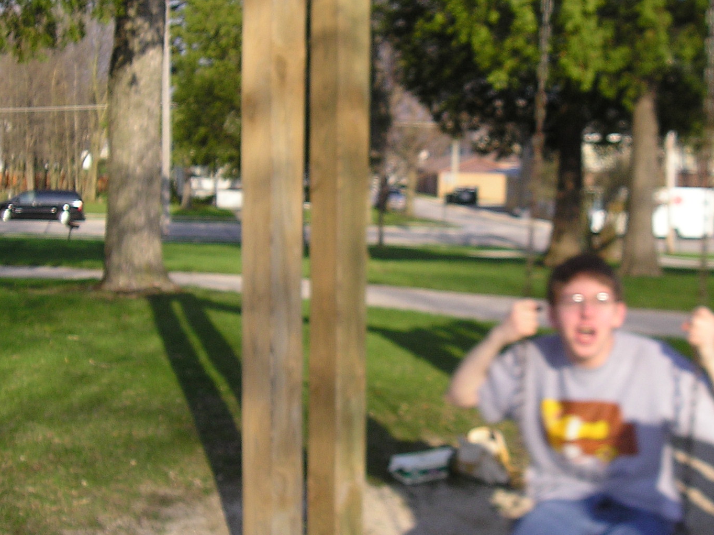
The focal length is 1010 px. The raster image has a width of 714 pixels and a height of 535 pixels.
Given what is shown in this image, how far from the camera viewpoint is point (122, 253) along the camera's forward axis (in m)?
12.1

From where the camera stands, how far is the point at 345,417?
4.53m

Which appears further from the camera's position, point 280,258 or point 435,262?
point 435,262

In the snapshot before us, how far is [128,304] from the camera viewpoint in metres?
11.1

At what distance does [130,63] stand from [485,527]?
835 cm

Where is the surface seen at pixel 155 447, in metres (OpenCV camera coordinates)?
(-1.22, 1.09, 6.16)

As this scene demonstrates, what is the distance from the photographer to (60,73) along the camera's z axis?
1429 inches

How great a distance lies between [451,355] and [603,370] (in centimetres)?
702

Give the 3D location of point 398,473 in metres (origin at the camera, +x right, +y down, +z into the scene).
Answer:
(0.24, 1.21, 5.94)

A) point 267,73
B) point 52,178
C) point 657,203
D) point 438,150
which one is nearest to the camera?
point 267,73

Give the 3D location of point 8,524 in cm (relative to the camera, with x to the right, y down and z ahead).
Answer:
(-162, 119, 472)

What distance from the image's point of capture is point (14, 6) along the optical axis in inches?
403

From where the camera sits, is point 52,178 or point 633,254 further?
point 52,178

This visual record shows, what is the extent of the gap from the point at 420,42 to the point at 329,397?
19.1 meters

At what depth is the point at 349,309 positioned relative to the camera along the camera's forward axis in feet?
14.7

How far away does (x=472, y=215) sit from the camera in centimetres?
6718

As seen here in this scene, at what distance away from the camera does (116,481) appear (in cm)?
547

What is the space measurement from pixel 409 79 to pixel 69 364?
17.3 meters

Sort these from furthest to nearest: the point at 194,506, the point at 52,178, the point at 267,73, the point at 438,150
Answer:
the point at 438,150
the point at 52,178
the point at 194,506
the point at 267,73

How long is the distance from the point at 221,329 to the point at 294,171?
20.3ft

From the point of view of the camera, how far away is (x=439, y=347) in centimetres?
1054

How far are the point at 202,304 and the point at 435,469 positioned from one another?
20.2 feet

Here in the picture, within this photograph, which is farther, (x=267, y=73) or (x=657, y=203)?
(x=657, y=203)
